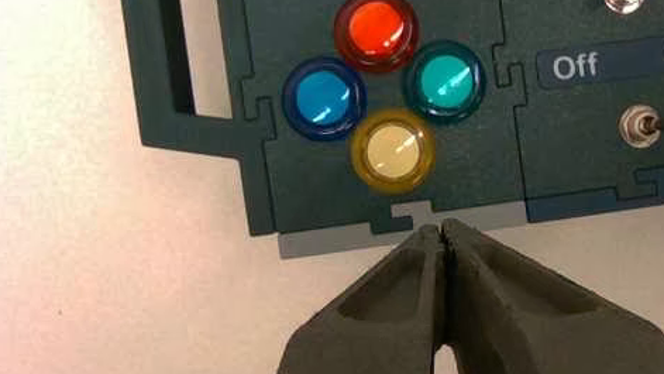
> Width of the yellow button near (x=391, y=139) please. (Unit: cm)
3.2cm.
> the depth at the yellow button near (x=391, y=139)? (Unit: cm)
23.7cm.
